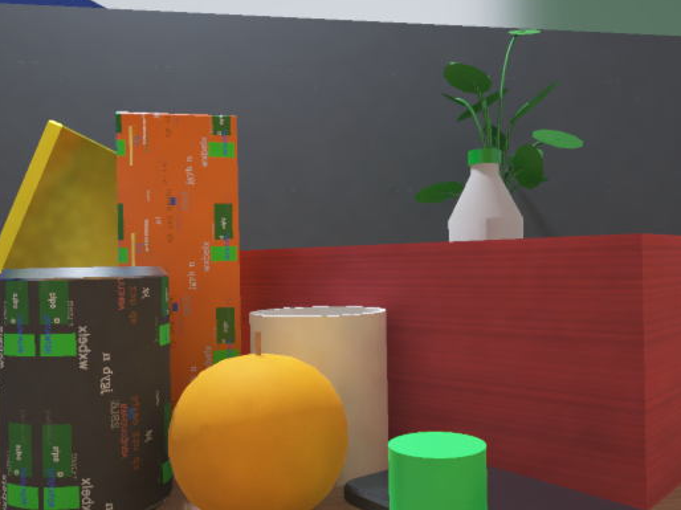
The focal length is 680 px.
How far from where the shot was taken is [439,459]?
218mm

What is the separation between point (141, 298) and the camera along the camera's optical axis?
295 millimetres

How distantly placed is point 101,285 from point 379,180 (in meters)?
0.74

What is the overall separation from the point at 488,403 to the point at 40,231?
0.28 meters

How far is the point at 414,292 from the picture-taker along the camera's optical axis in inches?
14.61

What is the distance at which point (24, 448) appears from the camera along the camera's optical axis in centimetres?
27.9

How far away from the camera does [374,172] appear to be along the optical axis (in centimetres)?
99.7

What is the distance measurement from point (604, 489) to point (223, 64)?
81.4cm

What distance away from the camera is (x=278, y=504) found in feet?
0.86

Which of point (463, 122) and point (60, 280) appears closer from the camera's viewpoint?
point (60, 280)

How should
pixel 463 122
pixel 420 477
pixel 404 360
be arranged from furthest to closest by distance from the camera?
pixel 463 122 → pixel 404 360 → pixel 420 477

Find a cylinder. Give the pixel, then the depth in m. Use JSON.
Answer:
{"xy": [437, 509], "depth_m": 0.218}

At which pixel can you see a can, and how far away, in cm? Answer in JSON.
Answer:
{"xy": [82, 396], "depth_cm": 27.9}

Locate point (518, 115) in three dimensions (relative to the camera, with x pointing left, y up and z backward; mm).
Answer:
(-218, 170, -827)

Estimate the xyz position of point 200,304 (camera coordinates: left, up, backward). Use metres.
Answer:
(0.079, -0.028, -0.386)

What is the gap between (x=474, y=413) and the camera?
0.34m

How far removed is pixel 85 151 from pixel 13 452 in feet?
0.67

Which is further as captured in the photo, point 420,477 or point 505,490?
point 505,490

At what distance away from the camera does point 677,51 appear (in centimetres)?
108.2
